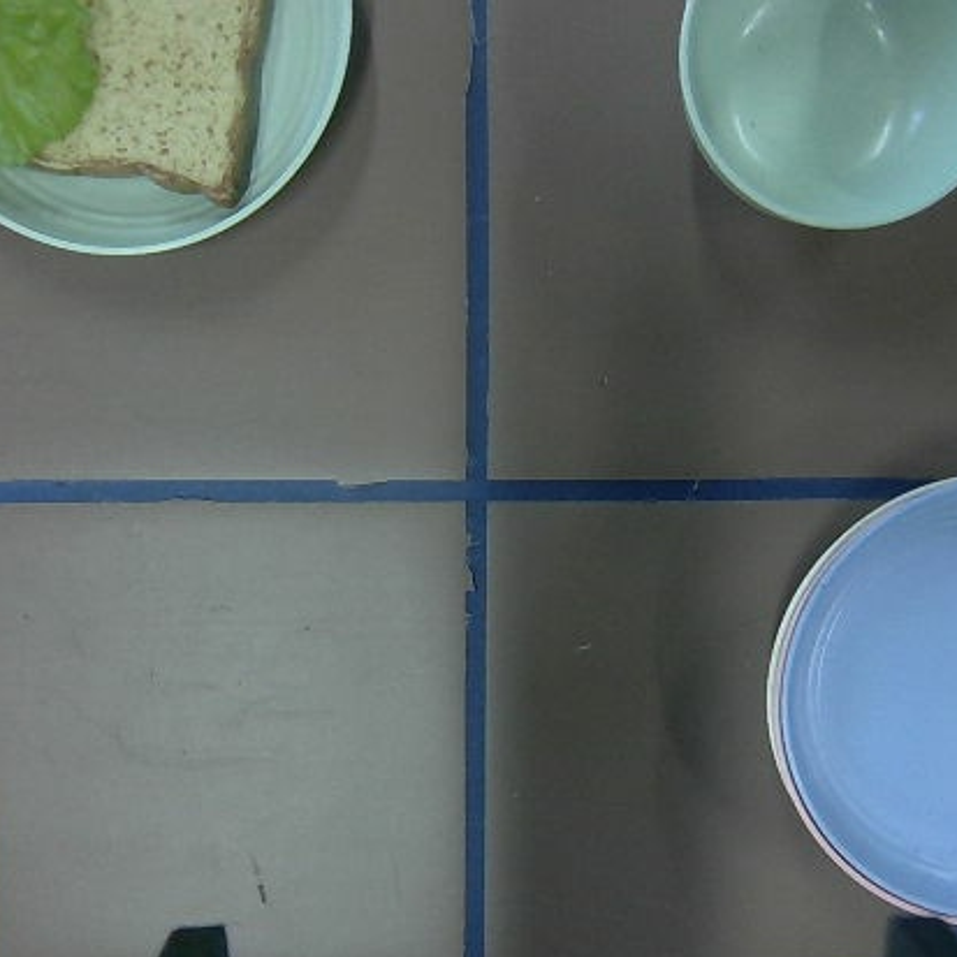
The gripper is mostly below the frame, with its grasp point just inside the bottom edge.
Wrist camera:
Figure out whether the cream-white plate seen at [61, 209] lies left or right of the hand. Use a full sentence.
Measured against the claw, the cream-white plate seen at [61, 209] lies left.
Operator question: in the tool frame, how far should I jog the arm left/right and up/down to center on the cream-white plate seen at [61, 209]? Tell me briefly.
Shift 19.2 centimeters left and 17.4 centimeters up.
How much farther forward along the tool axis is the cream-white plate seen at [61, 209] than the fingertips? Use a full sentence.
The fingertips would come level with the cream-white plate seen at [61, 209] after a forward move of 32.8 centimeters.
